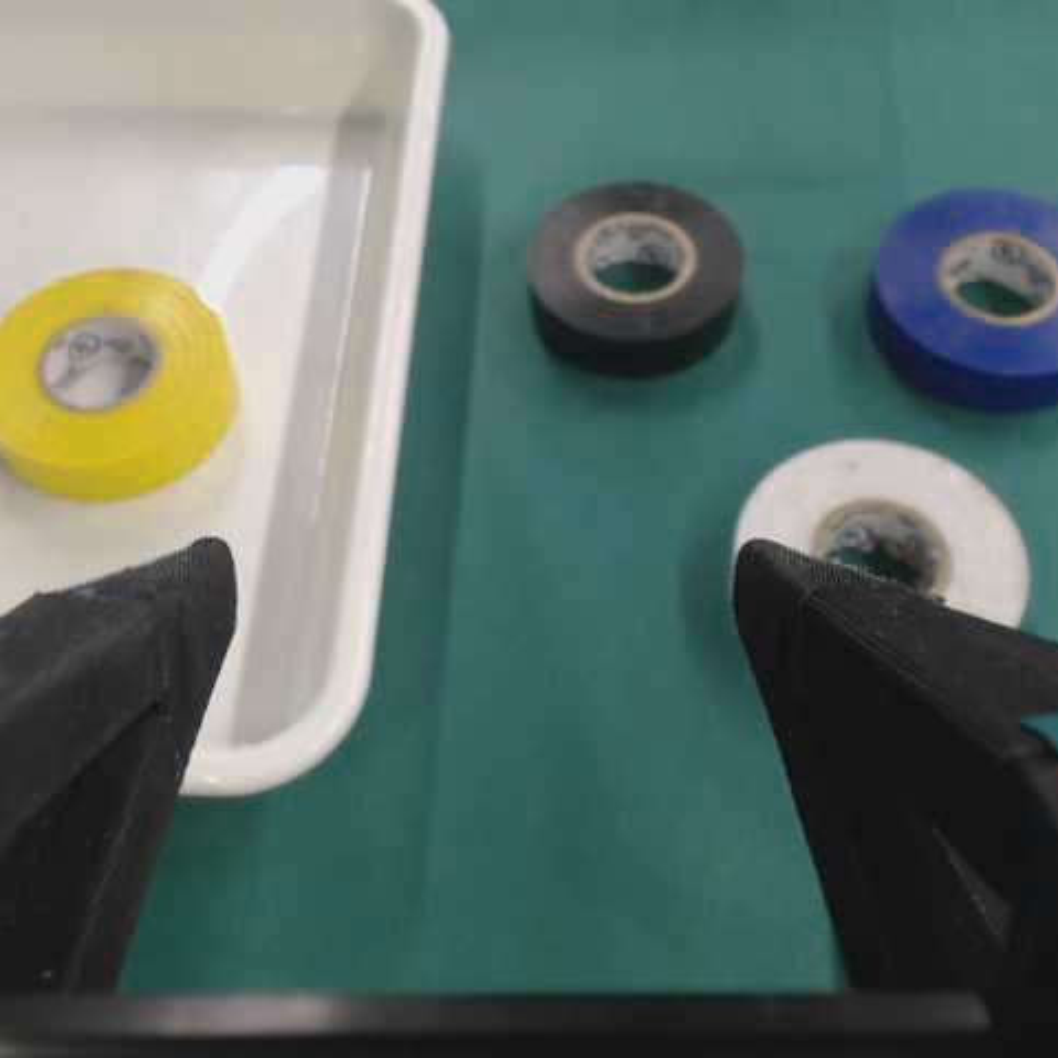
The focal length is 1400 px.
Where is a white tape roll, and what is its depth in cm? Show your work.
Location: (884, 508)
Edge pixels: (762, 482), (1026, 553)
Span in pixels = sqrt((1026 - 762)^2 + (553 - 482)^2) = 273 px
True span ≈ 7.2 cm
Distance = focal length * true span / span in pixels = 1400 * 7.2 / 273 = 36.9 cm
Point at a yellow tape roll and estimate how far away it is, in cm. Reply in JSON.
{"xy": [102, 380], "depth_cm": 43.2}
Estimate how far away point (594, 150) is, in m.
0.49
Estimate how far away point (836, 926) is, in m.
0.14
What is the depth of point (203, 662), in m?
0.15
